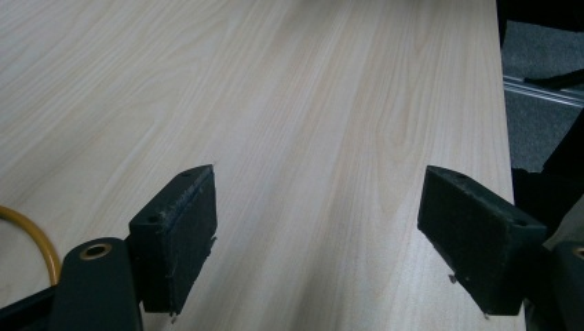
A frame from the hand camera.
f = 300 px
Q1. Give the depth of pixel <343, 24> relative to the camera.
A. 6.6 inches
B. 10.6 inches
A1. B.

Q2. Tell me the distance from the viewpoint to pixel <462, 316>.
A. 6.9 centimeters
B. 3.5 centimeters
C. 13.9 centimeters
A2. C.

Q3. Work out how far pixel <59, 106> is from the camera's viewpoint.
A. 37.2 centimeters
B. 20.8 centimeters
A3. B.

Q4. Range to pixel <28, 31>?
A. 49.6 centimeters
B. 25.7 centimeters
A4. B.

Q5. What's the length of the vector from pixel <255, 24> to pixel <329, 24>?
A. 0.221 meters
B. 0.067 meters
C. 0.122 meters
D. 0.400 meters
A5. B.

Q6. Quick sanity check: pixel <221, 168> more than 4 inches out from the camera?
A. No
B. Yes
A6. B.

